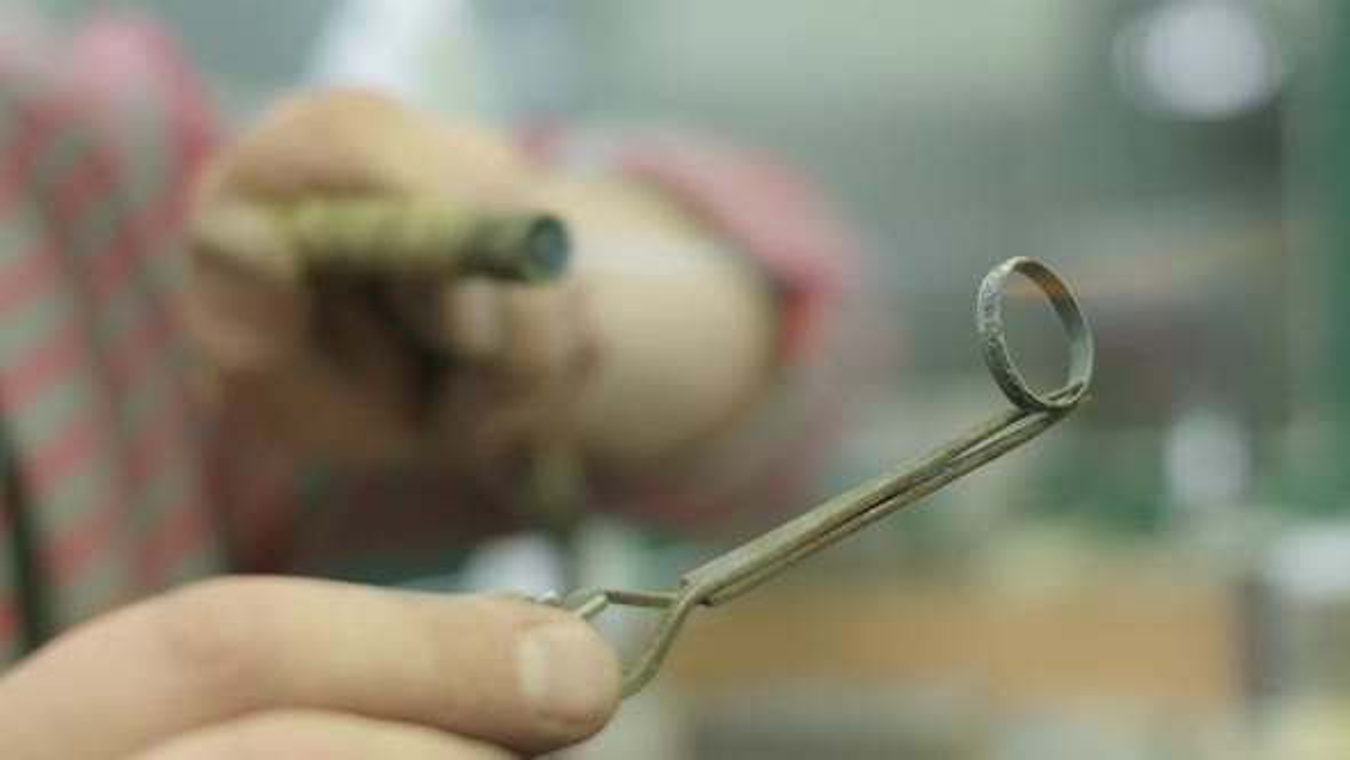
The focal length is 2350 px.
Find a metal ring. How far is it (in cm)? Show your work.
Position in the image: (998, 342)
Edge pixels: (1005, 262), (1060, 408)
Size in the image = √((1060 - 1005)² + (408 - 262)²) = 156 px
Actual size ≈ 2.3 cm
Depth = focal length · actual size / size in the image = 2350 · 2.3 / 156 = 34.6 cm
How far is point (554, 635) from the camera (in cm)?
35.6
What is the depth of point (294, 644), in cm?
34.8
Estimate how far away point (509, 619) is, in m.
0.36
